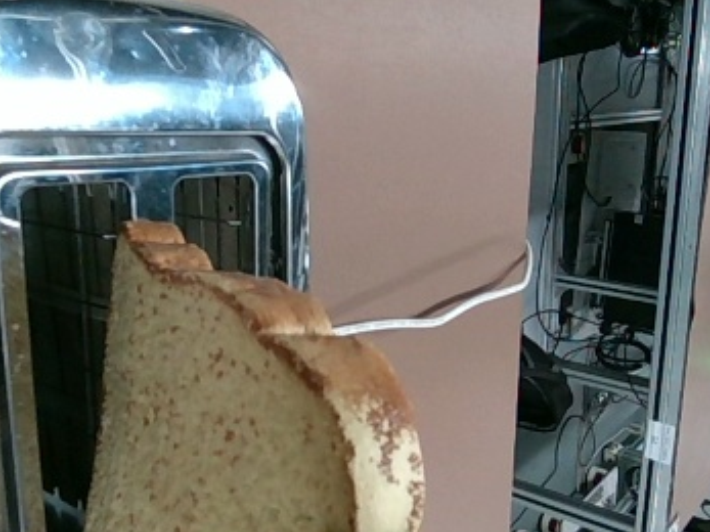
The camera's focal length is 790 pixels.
Please estimate how far the bread near (242,459) lies from the toaster near (97,70).
1) 67 mm
2) 124 mm
3) 231 mm
=> 2) 124 mm
In this picture, how far from the camera is the bread near (242,459)?
1) 125 mm
2) 174 mm
3) 244 mm
=> 2) 174 mm
What's the distance between the spot at (375,309) and the spot at (23,232)?
1) 426 mm
2) 197 mm
=> 1) 426 mm
Now find how far the spot at (5,447) is from the spot at (19,3).
1) 121 mm
2) 85 mm
3) 60 mm
=> 1) 121 mm
In the actual world, the spot at (363,387) is how far from the spot at (445,371)?
1) 1030 mm
2) 340 mm
3) 591 mm
=> 3) 591 mm
Along the viewing direction, how far away is the spot at (19,3)?
1) 467 mm
2) 216 mm
3) 1006 mm
4) 100 mm
=> 2) 216 mm
ok so the spot at (375,309) and the toaster near (97,70), which one is further away from the camera in this shot
1) the toaster near (97,70)
2) the spot at (375,309)
=> 2) the spot at (375,309)
